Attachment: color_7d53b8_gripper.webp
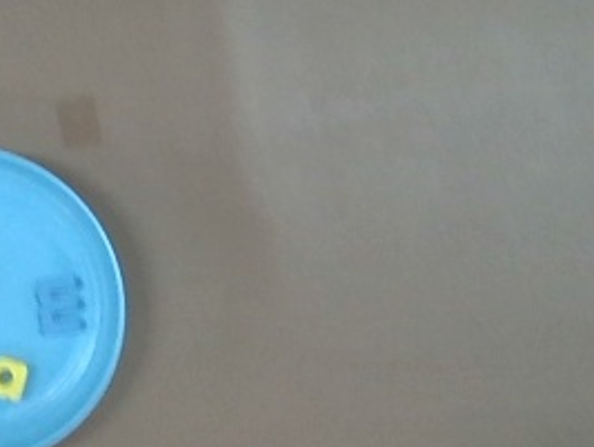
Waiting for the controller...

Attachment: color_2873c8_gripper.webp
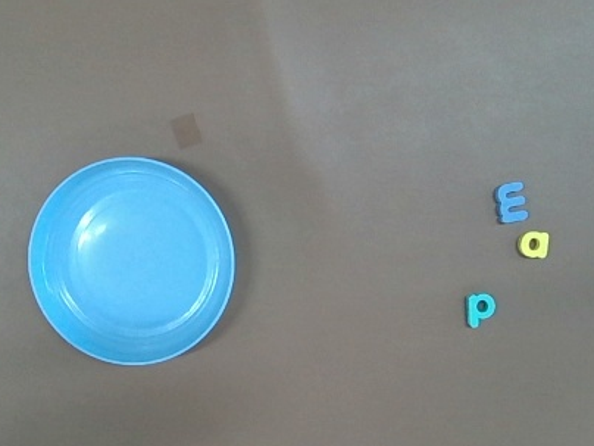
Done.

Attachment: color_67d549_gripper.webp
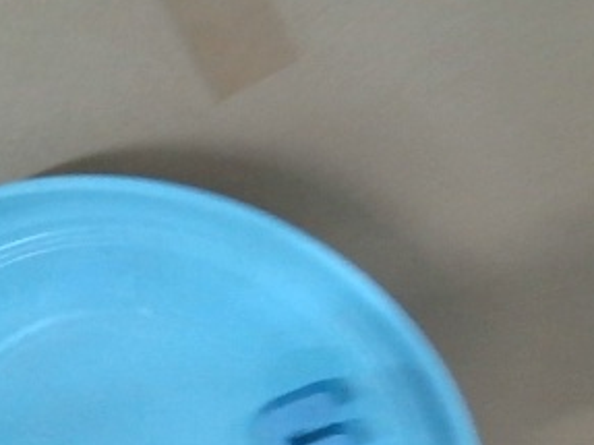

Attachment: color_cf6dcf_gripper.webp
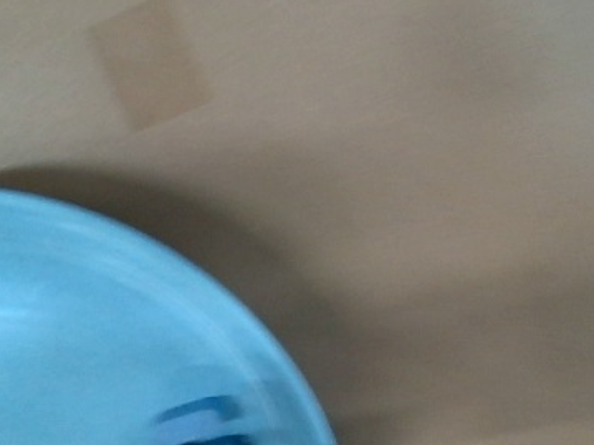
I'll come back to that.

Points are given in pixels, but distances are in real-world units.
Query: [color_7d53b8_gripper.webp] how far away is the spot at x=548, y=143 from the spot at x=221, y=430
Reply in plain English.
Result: The 3D distance between the spot at x=221, y=430 and the spot at x=548, y=143 comes to 27 centimetres.
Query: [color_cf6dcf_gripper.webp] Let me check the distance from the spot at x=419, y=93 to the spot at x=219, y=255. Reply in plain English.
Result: The vector from the spot at x=419, y=93 to the spot at x=219, y=255 has a length of 7 centimetres.
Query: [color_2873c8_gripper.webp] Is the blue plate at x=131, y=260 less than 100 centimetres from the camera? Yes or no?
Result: Yes
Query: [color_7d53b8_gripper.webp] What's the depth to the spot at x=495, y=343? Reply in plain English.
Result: Measured from the camera, the spot at x=495, y=343 is 57 centimetres away.
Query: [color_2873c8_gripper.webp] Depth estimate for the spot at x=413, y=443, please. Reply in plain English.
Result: The camera sees the spot at x=413, y=443 at a depth of 57 centimetres.
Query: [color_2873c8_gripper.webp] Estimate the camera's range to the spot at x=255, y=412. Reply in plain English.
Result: From the look of it, the spot at x=255, y=412 is 56 centimetres from the camera.
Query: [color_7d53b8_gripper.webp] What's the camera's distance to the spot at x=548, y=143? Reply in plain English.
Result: The estimated depth of the spot at x=548, y=143 from the camera is 58 centimetres.
